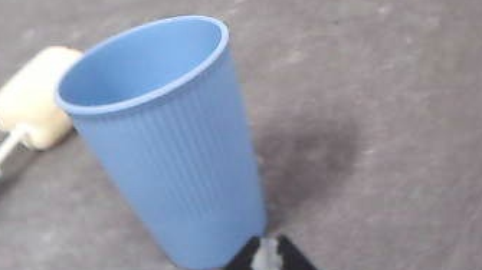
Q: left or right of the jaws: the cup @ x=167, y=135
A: Left.
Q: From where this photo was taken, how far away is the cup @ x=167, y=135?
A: 26.7 centimetres.
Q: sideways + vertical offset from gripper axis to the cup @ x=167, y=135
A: Left 4.1 centimetres; down 2.7 centimetres.
